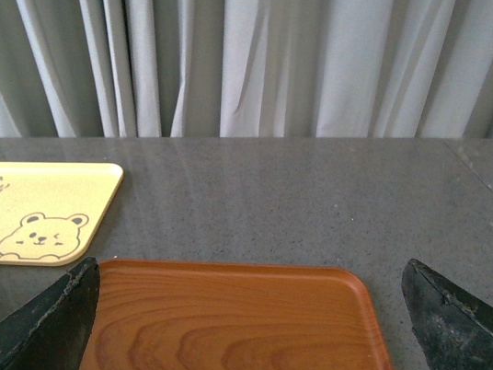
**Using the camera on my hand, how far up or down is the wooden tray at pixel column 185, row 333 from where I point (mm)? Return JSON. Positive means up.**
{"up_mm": -228}

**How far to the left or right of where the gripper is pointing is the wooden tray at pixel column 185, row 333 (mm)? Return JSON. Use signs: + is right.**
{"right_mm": -43}

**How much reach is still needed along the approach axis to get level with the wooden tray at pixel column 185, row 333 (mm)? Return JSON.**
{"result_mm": 157}

